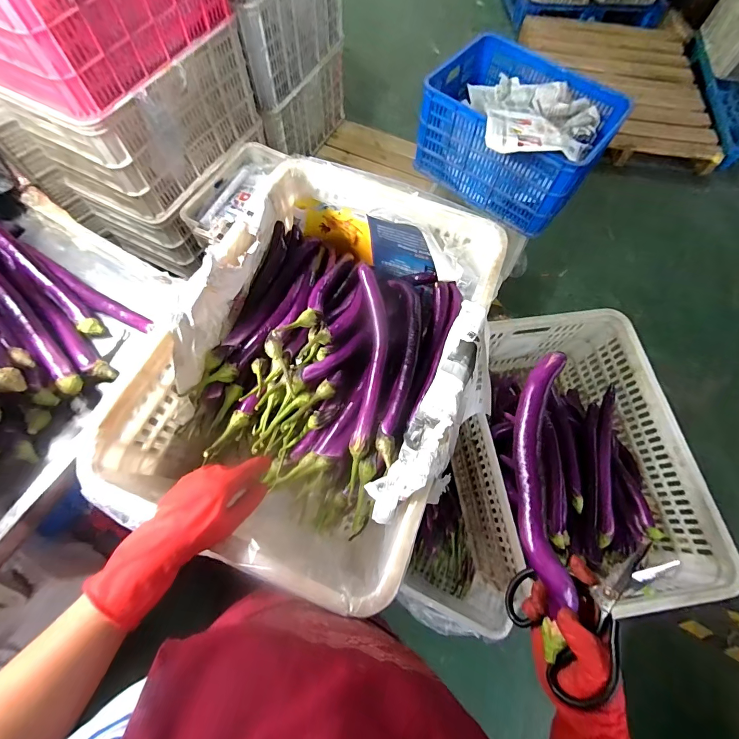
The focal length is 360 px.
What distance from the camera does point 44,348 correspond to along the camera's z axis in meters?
0.548

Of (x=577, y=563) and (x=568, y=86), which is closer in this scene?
(x=577, y=563)

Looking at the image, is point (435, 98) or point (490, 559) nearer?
point (490, 559)

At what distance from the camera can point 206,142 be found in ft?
3.942

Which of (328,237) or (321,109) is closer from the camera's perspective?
(328,237)

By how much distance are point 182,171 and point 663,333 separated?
2.260 m

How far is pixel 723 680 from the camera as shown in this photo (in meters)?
1.094

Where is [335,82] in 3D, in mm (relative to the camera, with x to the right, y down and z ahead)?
(-154, -1294, 1641)

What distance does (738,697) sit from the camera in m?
1.061

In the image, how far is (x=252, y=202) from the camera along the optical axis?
607 mm

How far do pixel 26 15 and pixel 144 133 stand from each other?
0.984ft

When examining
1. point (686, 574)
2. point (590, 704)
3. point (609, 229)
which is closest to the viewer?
point (590, 704)

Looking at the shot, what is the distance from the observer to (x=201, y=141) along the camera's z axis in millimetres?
1180

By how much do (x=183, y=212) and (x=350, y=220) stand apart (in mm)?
770

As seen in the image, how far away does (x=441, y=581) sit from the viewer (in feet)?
3.888

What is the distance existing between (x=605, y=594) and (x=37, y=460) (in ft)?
2.468

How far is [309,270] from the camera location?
65.6 centimetres

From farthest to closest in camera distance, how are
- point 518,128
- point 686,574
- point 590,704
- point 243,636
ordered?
point 518,128 > point 686,574 > point 590,704 > point 243,636

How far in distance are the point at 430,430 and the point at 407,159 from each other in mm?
1804

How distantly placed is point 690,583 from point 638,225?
6.634ft

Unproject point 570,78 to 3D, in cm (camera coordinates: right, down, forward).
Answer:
(71.8, -104.0, 130.0)

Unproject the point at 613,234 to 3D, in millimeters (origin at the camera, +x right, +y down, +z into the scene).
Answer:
(1442, -800, 2154)

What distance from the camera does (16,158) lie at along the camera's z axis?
125.9 cm
